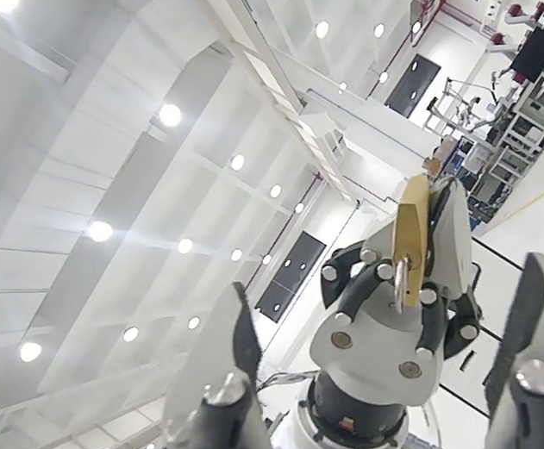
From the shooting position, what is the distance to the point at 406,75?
6.622m

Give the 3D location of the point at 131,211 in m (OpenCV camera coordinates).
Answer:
(-1.382, -0.136, 4.589)

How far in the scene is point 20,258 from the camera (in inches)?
150.41

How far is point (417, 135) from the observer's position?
5.514 meters

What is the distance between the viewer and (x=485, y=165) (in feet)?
19.254

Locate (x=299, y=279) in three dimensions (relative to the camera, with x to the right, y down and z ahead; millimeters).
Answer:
(485, 832, 6511)

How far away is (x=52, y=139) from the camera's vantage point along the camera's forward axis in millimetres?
3542

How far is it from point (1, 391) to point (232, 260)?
329.1 cm

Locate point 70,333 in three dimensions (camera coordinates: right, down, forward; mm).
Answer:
(-2085, 1128, 4638)

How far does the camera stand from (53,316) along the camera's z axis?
4.501 metres

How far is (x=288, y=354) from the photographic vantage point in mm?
6028

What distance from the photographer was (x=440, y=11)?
6652mm

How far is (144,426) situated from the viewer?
588.8 cm

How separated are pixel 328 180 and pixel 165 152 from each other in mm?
3065
